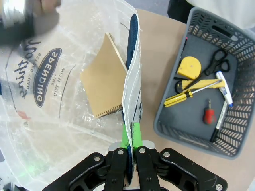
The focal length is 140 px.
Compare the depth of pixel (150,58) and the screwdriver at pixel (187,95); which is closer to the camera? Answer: The screwdriver at pixel (187,95)
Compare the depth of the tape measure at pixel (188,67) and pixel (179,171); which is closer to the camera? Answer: Pixel (179,171)
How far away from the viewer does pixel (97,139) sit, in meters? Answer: 0.359 meters
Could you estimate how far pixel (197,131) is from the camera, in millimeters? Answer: 371 millimeters
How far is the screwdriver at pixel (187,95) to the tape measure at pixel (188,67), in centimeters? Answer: 7.8 centimeters
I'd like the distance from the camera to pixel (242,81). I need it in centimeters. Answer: 32.5 centimeters
